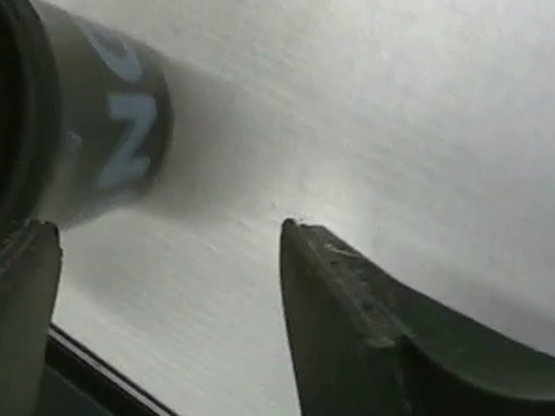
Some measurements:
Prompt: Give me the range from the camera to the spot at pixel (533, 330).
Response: Approx. 22.2 cm

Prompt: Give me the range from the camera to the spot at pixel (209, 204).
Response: Approx. 25.4 cm

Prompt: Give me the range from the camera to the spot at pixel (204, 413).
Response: Approx. 26.3 cm

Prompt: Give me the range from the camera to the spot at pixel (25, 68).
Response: Approx. 16.4 cm

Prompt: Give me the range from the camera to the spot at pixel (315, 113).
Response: Approx. 23.7 cm

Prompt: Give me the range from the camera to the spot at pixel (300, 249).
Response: Approx. 12.7 cm

